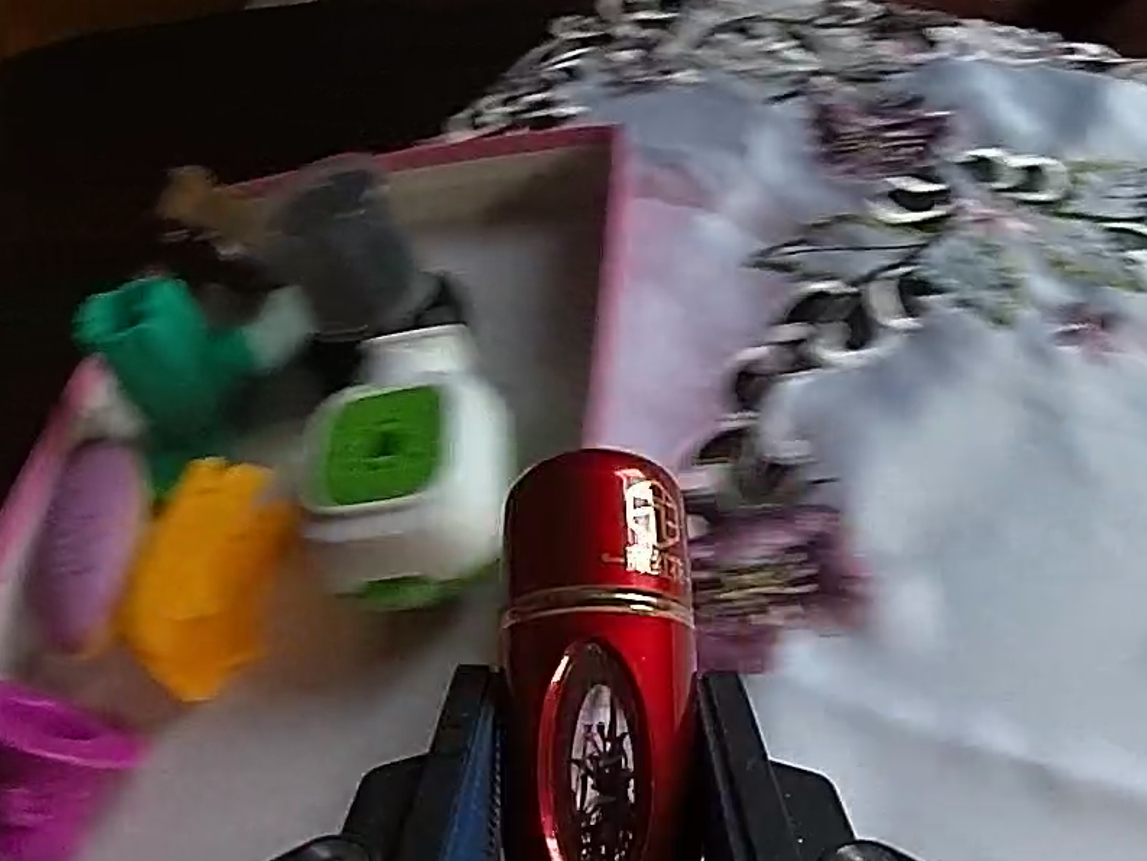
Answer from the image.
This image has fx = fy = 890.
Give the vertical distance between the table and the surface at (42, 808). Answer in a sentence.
It's 2.3 cm up.

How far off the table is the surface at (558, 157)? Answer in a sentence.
Its height is 2.4 cm.

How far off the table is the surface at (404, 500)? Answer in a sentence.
It's 4.4 cm up.

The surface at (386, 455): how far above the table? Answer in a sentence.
Its height is 4.4 cm.

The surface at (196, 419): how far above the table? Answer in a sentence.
It's 1.7 cm up.

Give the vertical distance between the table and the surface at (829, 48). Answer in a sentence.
It's 0.0 cm up.

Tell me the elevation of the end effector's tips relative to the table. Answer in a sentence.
I'd estimate 7.1 cm.

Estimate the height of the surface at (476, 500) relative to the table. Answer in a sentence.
It's 3.8 cm up.

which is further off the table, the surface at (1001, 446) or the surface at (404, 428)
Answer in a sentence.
It's the surface at (404, 428).

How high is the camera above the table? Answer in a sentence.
It's 19.4 cm up.

